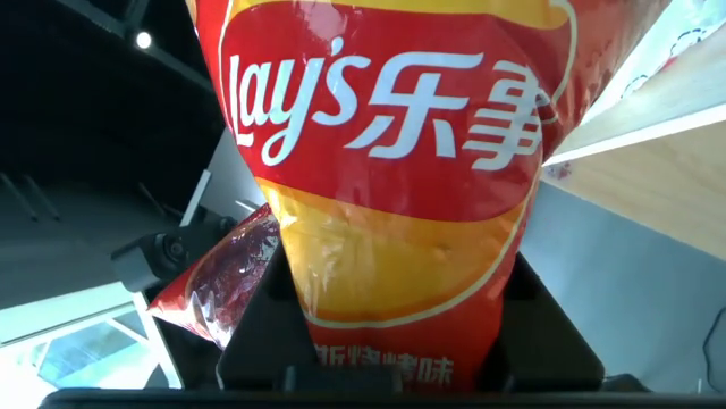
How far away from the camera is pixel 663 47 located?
389mm

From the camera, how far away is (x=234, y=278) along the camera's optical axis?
0.111m

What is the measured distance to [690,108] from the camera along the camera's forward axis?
37.4 centimetres

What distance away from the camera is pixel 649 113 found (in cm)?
45.1

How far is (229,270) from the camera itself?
0.373 ft

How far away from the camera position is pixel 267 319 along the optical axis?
0.251 feet

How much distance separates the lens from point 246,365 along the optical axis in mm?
67

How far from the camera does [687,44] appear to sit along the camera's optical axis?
0.378 m

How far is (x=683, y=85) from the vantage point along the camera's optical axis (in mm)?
398

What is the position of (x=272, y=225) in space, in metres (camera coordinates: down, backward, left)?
(0.007, -0.117, 0.028)
